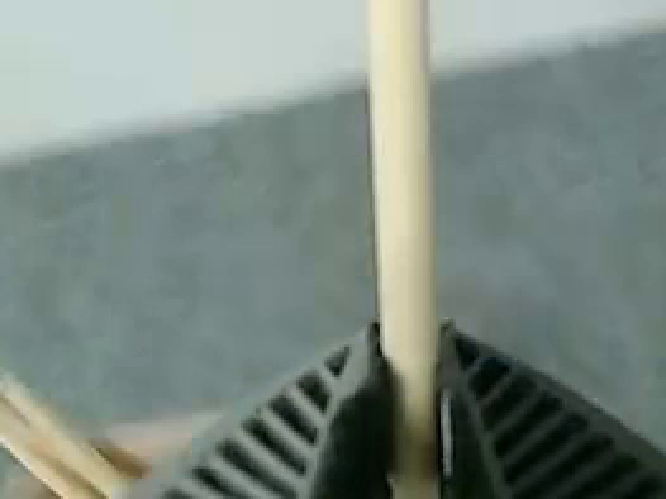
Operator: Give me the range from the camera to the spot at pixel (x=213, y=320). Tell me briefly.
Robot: About 18.0 in from the camera.
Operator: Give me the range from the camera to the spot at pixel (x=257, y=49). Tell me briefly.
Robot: About 19.5 in from the camera.
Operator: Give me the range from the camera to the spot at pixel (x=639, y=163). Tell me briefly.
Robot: About 17.2 in from the camera.
